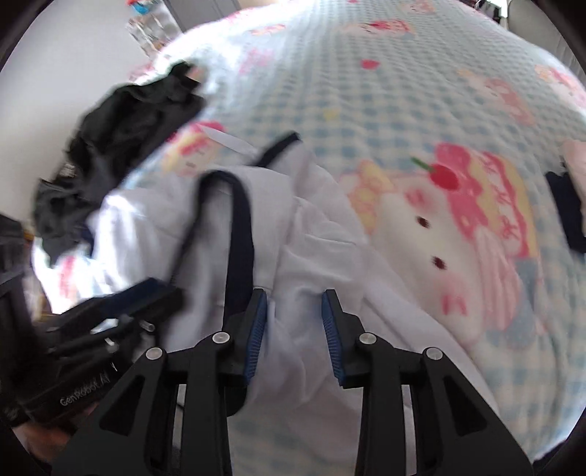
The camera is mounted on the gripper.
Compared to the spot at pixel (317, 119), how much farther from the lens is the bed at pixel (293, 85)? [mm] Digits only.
56
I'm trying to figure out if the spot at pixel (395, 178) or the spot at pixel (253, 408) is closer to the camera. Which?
spot at pixel (253, 408)
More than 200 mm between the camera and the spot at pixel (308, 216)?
No.
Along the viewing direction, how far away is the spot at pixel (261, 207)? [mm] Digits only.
143
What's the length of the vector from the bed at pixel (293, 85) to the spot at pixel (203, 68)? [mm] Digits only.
380
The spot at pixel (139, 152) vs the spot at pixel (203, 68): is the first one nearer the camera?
Yes.
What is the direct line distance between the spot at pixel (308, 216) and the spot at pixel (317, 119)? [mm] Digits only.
139
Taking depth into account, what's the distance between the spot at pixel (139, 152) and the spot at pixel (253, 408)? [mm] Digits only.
413
